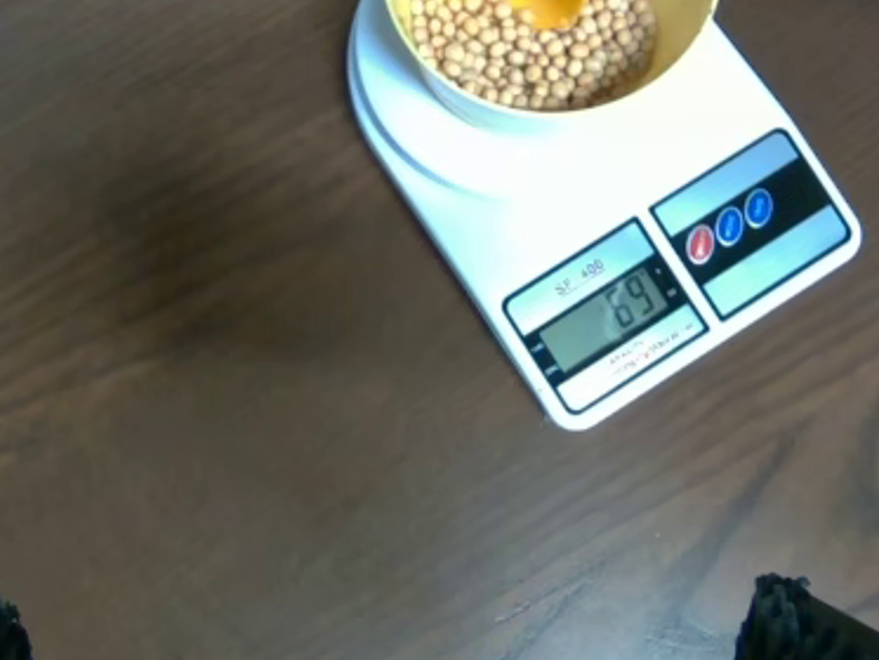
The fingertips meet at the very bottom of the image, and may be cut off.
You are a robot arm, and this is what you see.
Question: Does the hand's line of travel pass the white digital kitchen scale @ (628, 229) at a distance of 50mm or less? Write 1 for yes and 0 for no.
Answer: 0

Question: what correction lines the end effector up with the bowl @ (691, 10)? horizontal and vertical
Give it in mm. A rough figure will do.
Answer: That's 112mm to the right and 66mm up.

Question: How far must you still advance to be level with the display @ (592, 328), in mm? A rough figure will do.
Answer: Estimated 214mm.

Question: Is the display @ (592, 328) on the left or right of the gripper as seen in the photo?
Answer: Looks like right.

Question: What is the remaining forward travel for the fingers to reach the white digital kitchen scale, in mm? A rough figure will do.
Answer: 234mm from the fingertips.

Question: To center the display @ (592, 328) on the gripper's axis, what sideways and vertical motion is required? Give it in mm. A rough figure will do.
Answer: It's 84mm to the right and 51mm down in the gripper's frame.

